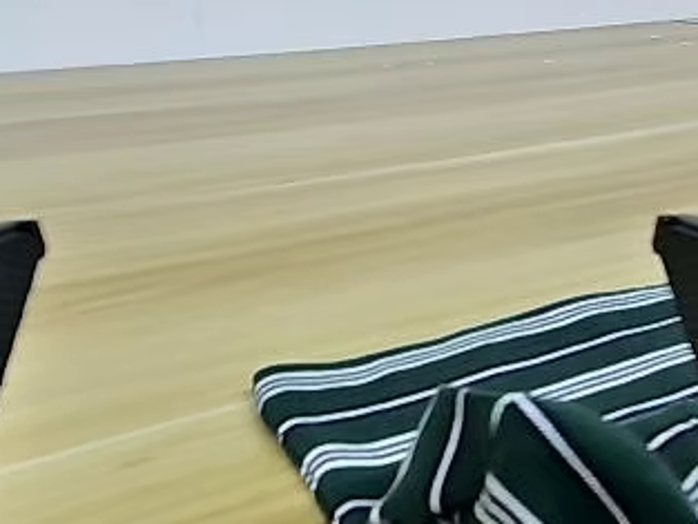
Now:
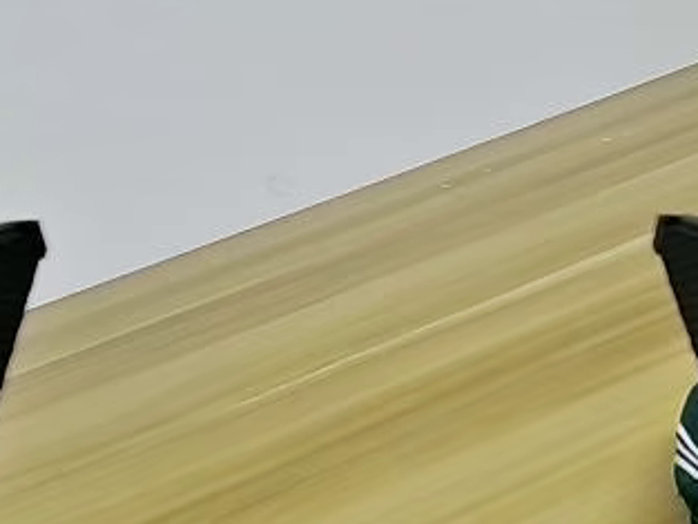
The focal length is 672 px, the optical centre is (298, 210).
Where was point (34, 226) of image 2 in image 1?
on the gripper
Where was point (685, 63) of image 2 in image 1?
[620, 18]
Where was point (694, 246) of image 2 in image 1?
on the gripper
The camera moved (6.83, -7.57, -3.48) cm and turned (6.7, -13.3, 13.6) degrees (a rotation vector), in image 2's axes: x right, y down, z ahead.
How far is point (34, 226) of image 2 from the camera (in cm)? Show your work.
Match in image 1: it moves with the camera, so can't triangulate
Depth ≈ 8.9 cm
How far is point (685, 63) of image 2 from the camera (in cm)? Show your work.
Match in image 1: (620, 18)
Lens distortion: small
Corrected for the turn = (620, 18) rotated by (-6.7, 13.3, -13.6) degrees = (767, -18)
Parallax in x = 767 - 685 = 82 px
Pixels from centre = 767 - 298 = 469 px
Depth = (focal length · move right - pixels from centre · move ahead) / parallax = (672 · 6.83 - 469 · (-3.48)) / 82 = (4589.76 - (-1632.12)) / 82 = 6221.88 / 82 = 75.9 cm
